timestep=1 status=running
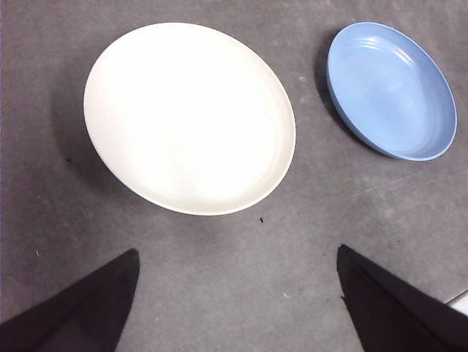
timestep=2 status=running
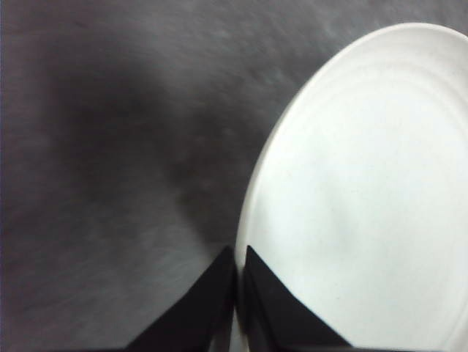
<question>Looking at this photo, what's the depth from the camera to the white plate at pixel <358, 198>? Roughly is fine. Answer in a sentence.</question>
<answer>The camera is 6 inches from the white plate at pixel <358, 198>.</answer>
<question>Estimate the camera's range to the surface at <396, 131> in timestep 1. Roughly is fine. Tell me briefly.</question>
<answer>The surface at <396, 131> in timestep 1 sits about 17 inches away.</answer>
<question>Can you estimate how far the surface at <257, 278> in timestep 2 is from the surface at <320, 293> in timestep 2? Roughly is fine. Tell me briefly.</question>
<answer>Roughly 2 inches in a straight line.</answer>
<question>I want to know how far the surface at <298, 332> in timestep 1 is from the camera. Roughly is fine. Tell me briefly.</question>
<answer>Depth: 12 inches.</answer>
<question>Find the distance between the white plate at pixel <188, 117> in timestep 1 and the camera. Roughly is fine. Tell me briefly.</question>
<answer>Depth: 13 inches.</answer>
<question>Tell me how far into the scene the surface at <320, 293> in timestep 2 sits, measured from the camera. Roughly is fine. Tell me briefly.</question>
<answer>Somewhere near 5 inches.</answer>
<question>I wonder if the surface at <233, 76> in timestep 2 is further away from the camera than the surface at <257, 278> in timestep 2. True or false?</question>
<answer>True</answer>
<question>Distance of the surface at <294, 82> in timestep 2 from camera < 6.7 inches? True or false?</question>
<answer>False</answer>
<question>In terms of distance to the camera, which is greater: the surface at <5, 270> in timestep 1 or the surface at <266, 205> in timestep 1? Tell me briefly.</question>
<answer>I think the surface at <266, 205> in timestep 1.</answer>
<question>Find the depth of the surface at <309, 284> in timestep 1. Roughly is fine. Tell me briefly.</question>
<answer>Approximately 13 inches.</answer>
